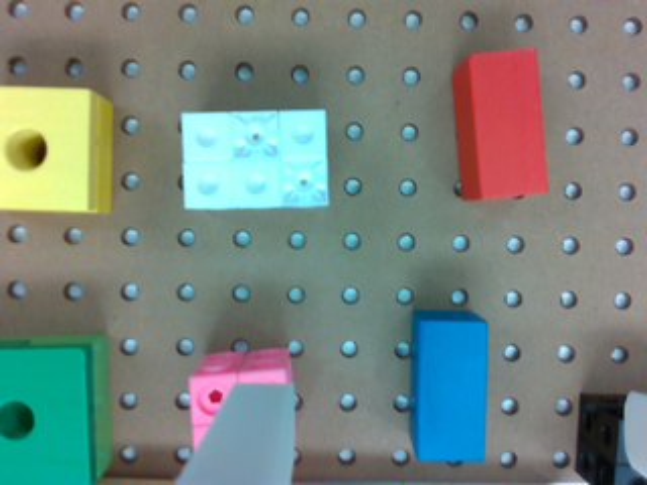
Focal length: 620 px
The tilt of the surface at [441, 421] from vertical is 88 deg.
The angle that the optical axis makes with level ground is 88 deg.
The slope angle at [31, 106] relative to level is 1 deg.
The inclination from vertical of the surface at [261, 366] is 3 deg.
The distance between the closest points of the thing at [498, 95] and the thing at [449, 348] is 48 mm.
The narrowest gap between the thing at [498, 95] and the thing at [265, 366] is 100 mm.
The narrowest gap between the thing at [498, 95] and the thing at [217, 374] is 116 mm.
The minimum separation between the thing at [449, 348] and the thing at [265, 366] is 50 mm.
